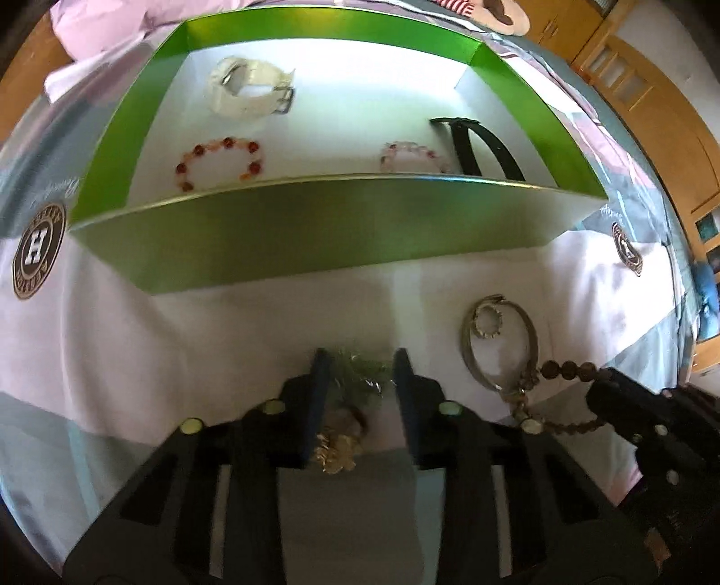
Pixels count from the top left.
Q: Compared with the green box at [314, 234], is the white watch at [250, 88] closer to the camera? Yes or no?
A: no
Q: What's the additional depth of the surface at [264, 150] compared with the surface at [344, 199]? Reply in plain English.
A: About 7.5 centimeters.
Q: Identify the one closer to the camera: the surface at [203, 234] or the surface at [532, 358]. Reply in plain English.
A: The surface at [203, 234] sits closer.
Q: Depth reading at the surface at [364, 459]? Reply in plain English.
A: Depth: 11.4 centimeters.
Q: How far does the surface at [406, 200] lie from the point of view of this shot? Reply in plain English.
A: Approximately 8.9 centimeters.
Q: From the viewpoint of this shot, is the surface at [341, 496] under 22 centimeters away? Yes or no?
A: yes
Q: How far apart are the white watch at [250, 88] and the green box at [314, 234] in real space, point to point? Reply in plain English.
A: roughly 17.8 centimeters
